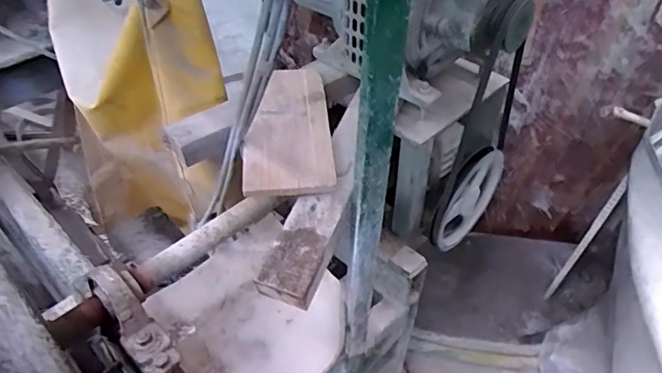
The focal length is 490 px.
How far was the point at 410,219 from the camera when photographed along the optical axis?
2.817 ft

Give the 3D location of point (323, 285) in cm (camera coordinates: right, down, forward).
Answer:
(-1.3, 18.0, 89.5)

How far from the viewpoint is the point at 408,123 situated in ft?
2.66

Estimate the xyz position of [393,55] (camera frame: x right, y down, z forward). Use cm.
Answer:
(5.9, -12.2, 46.2)

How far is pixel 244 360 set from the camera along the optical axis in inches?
32.52

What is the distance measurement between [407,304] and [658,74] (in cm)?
75.9

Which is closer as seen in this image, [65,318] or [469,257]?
[65,318]

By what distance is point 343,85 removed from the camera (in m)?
0.81

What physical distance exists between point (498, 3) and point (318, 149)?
0.33m

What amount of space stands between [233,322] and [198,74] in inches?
16.89

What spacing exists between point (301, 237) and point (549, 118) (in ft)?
2.75

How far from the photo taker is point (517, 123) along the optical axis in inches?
48.17

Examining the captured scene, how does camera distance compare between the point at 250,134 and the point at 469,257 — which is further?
the point at 469,257

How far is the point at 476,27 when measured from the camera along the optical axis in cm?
68.1

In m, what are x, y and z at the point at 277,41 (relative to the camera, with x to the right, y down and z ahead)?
(-0.058, -0.156, 0.531)

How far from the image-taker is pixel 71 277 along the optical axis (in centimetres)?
86.8

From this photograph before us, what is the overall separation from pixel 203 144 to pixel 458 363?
91.9 centimetres

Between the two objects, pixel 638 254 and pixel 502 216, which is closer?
pixel 638 254

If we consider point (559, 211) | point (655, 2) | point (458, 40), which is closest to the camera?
point (458, 40)

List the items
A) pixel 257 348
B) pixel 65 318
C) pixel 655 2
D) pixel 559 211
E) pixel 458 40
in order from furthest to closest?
1. pixel 559 211
2. pixel 655 2
3. pixel 257 348
4. pixel 458 40
5. pixel 65 318

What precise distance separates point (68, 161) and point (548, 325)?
1689 millimetres

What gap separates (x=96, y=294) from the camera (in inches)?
25.88

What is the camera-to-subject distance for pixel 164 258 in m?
0.71
